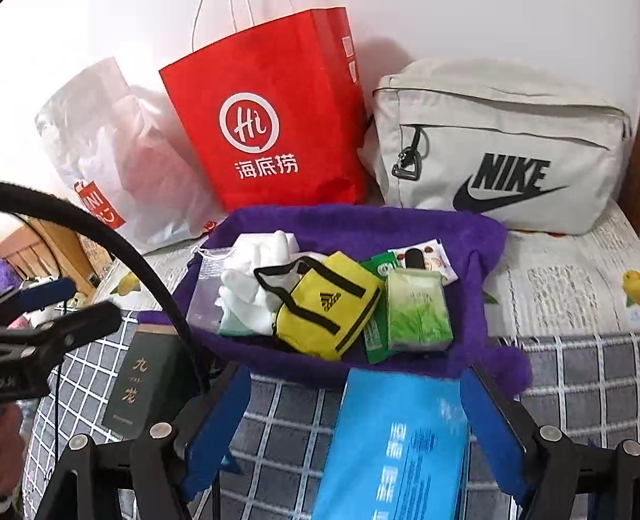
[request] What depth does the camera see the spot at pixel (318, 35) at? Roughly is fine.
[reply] Approximately 0.27 metres.
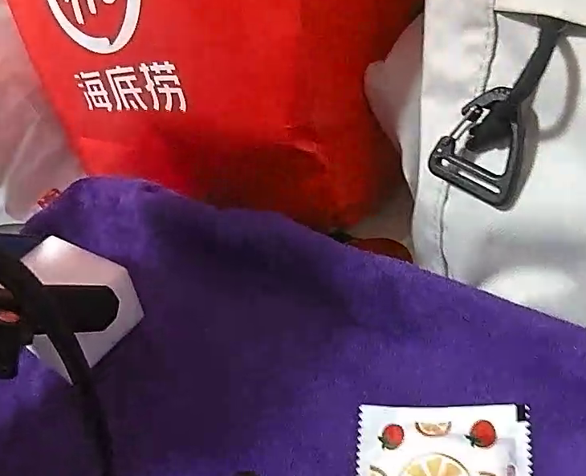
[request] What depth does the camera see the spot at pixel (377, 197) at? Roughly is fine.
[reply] Approximately 0.24 metres.
